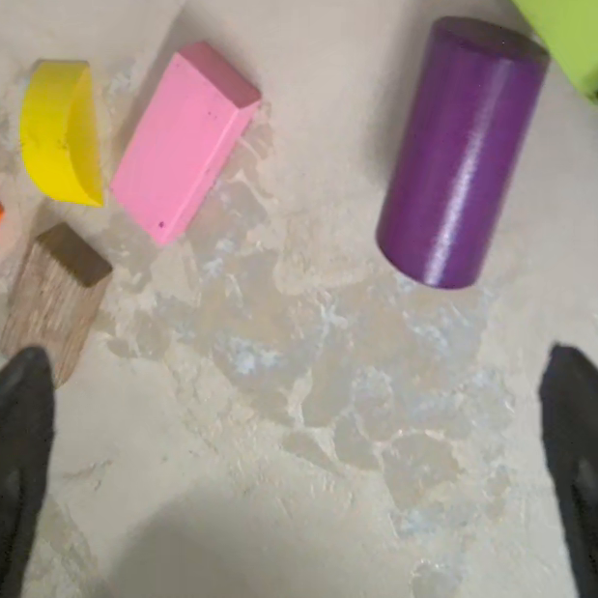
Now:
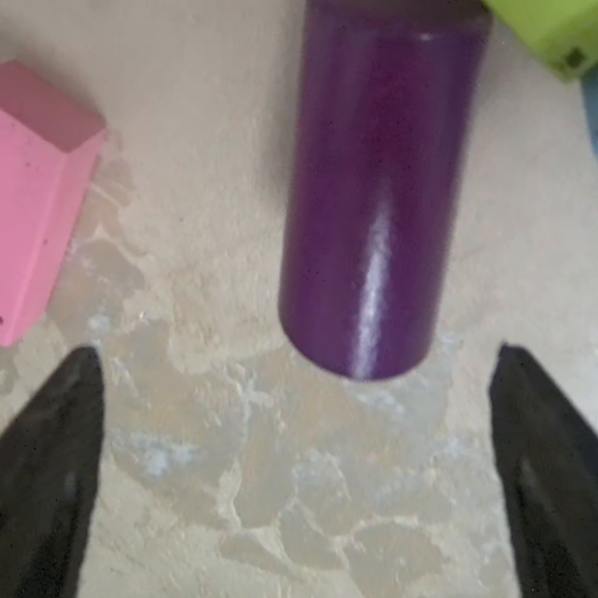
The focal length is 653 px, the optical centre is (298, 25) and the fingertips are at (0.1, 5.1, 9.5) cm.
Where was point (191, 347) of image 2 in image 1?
[292, 273]
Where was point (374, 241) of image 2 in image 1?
[457, 185]
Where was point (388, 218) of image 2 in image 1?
[468, 173]
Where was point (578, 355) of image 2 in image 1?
[582, 317]
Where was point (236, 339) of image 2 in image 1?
[327, 271]
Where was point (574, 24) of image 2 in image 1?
out of view
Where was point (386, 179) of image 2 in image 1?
[470, 147]
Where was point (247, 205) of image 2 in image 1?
[355, 171]
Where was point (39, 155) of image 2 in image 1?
[219, 107]
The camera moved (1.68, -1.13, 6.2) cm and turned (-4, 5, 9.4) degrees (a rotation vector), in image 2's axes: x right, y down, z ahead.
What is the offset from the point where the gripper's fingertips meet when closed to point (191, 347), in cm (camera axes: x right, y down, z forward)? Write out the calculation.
Same point in image 1: (292, 273)
Lens distortion: small
With the camera's turn undone = (292, 273) rotated by (4, -5, -9.4) degrees = (272, 225)
Parallax in y = 225 - 347 = -122 px
Pixels from centre = 225 - 25 = 200 px
Depth = (focal length * move down - pixels from centre * move ahead) / parallax = (653 * (-1.13) - 200 * 6.2) / (-122) = (-737.89 - 1240) / (-122) = -1977.89 / (-122) = 16.2 cm
Right of the camera ≈ -2.7 cm
Down from the camera ≈ 7.4 cm
From the fingertips = (right, down, depth) - fingertips = (-2.7, 7.4, 16.2) - (0.1, 5.1, 9.5) = (-2.8, 2.3, 6.7) cm
Between the fingers? no
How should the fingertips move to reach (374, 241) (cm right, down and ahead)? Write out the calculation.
Same point in image 1: (457, 185)
Lens distortion: small
With the camera's turn undone = (457, 185) rotated by (4, -5, -9.4) degrees = (416, 113)
Parallax in y = 113 - 241 = -128 px
Pixels from centre = 113 - 25 = 88 px
Depth = (focal length * move down - pixels from centre * move ahead) / parallax = (653 * (-1.13) - 88 * 6.2) / (-128) = (-737.89 - 545.6) / (-128) = -1283.49 / (-128) = 10.0 cm
Right of the camera ≈ 1.2 cm
Down from the camera ≈ 3.1 cm
From the fingertips = (right, down, depth) - fingertips = (1.2, 3.1, 10.0) - (0.1, 5.1, 9.5) = (1.1, -2.0, 0.5) cm
Between the fingers? maybe
